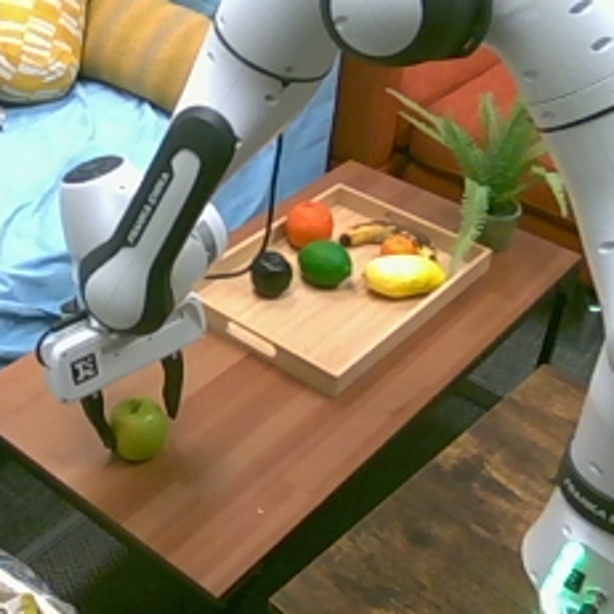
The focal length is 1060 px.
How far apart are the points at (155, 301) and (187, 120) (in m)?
0.18
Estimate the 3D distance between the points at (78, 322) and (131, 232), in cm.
21.5
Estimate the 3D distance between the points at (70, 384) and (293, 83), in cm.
44.1
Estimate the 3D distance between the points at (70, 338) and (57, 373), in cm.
4.0
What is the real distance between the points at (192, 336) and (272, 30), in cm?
45.9
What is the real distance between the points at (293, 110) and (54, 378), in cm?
41.5
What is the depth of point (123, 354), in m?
1.19
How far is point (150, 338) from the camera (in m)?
1.20
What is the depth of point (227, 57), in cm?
90.3
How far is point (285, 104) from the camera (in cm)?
91.5
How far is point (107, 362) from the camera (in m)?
1.18
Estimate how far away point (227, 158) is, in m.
0.91
